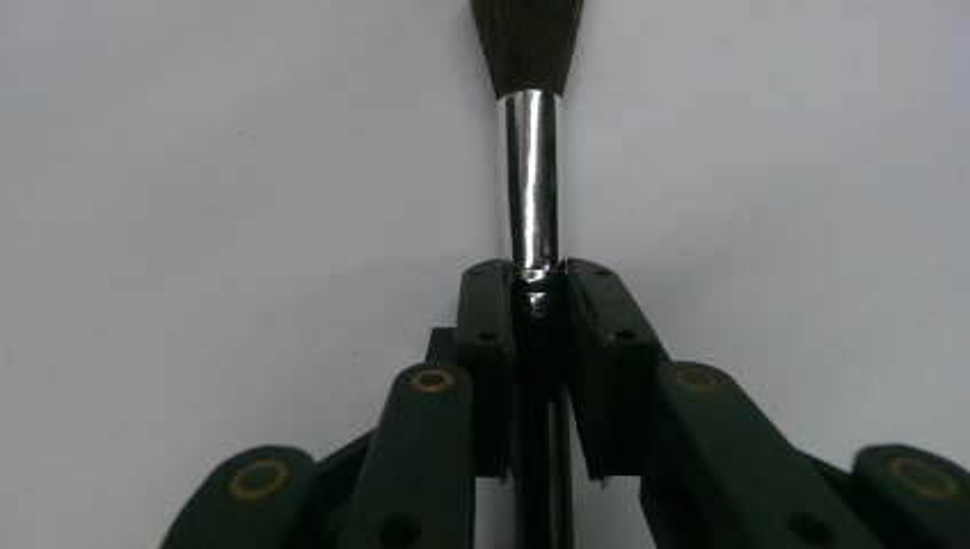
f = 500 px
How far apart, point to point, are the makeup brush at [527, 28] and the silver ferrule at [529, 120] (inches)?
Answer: 0.7 in.
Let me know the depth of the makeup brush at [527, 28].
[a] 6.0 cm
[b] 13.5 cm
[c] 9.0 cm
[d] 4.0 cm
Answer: c
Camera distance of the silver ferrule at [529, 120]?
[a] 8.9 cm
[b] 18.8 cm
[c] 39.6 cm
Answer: a
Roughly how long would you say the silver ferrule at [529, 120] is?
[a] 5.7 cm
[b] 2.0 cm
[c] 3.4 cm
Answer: c
